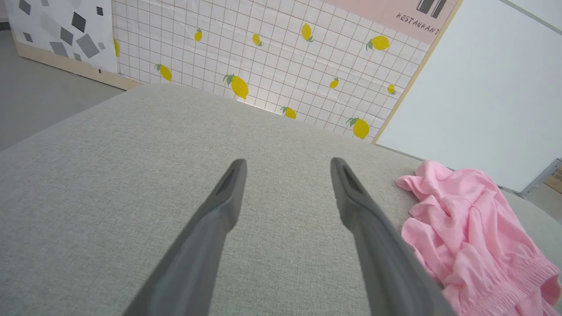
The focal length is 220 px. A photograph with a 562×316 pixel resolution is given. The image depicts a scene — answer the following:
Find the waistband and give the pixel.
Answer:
[514, 281]

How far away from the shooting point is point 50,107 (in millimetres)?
800

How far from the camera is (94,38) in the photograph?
0.889 meters

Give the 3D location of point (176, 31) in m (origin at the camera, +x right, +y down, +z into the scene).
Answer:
(-0.418, -0.473, 0.846)

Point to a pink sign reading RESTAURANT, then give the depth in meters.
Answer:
(417, 24), 0.757 meters

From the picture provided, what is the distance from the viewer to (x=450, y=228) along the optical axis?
23.9cm

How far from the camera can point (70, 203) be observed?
0.188 metres

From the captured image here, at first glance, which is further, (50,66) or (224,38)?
(50,66)

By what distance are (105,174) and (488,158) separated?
1.679m

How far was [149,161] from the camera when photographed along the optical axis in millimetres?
252

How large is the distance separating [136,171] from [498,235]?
435mm

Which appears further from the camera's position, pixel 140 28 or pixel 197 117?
pixel 140 28

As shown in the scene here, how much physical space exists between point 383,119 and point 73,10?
1.398 meters

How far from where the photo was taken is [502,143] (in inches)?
44.22

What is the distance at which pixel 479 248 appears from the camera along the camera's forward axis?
0.725 ft

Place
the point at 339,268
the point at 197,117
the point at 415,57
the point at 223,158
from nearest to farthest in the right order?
the point at 339,268, the point at 223,158, the point at 197,117, the point at 415,57

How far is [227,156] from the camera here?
0.293 metres

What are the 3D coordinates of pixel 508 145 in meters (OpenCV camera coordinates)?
(1.261, -0.023, 1.124)

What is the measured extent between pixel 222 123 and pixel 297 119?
0.652 meters
